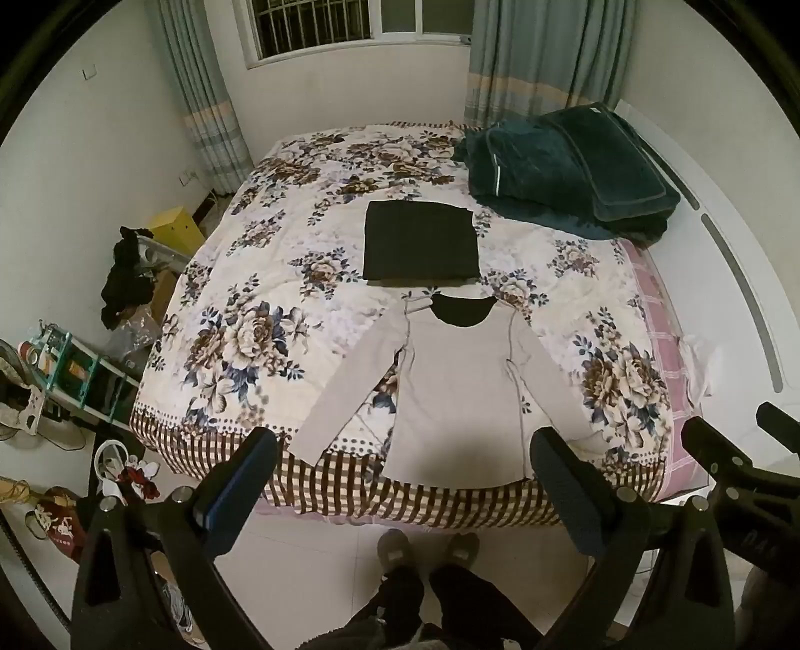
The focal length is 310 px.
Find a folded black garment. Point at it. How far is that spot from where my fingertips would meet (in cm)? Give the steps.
Where the fingertips would meet: pixel (402, 419), depth ≈ 13.1 cm
Folded black garment: pixel (420, 240), depth ≈ 80.2 cm
Ahead = object depth - fingertip depth = 80.2 - 13.1 = 67.1 cm
Right of the fingertips ≈ 4.9 cm
Down from the fingertips ≈ -30.1 cm
Total distance = √(ahead² + right² + down²) = √(67.1² + 4.9² + (-30.1)²) = 73.7 cm
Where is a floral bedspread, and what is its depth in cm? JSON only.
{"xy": [260, 280], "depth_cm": 87.8}
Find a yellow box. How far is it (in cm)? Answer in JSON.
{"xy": [175, 230], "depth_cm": 134.9}
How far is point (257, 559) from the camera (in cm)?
86.9
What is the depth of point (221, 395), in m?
0.707
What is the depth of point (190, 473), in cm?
66.8
